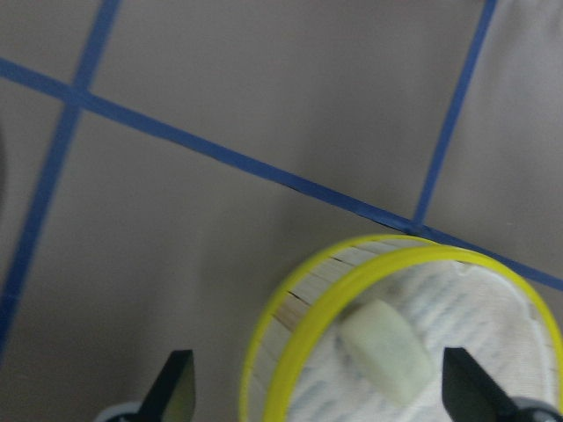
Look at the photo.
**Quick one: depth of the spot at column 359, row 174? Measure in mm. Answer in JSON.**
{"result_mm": 294}

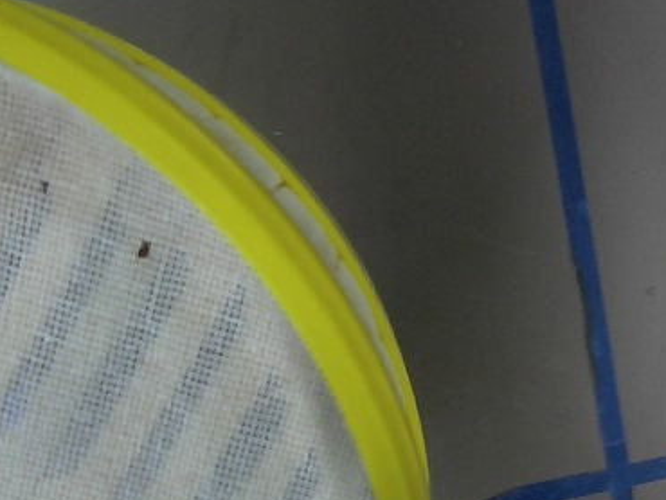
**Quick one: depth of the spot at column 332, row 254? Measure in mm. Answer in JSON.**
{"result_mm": 135}

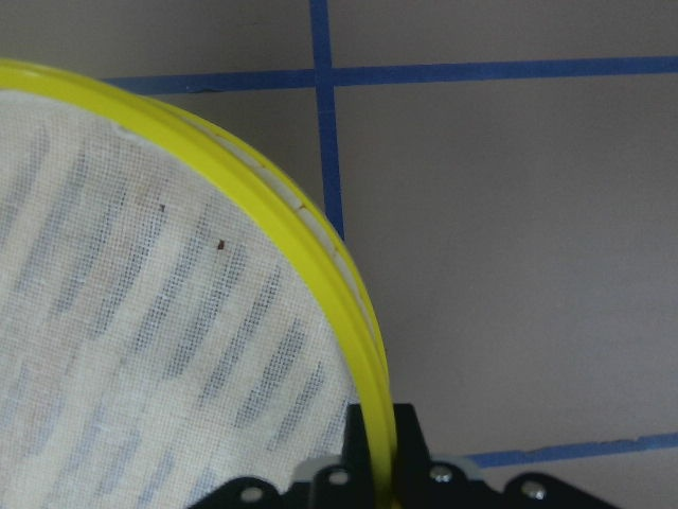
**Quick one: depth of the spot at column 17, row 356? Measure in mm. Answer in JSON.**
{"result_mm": 162}

